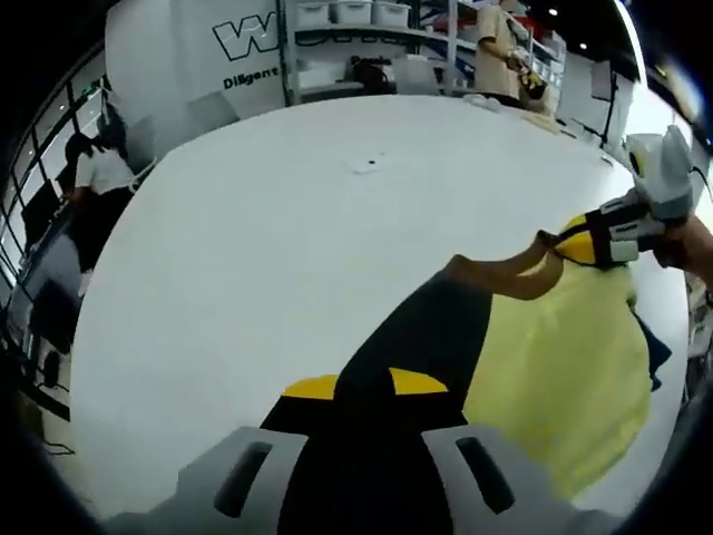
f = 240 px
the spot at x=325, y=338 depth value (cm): 14.3
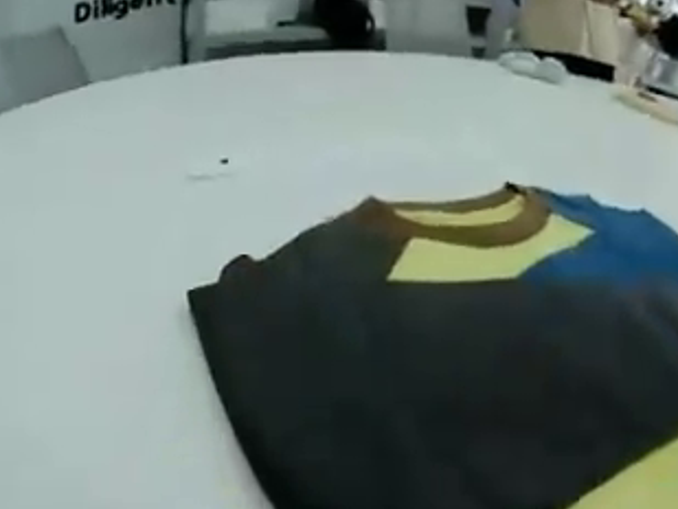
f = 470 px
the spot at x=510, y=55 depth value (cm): 98.8
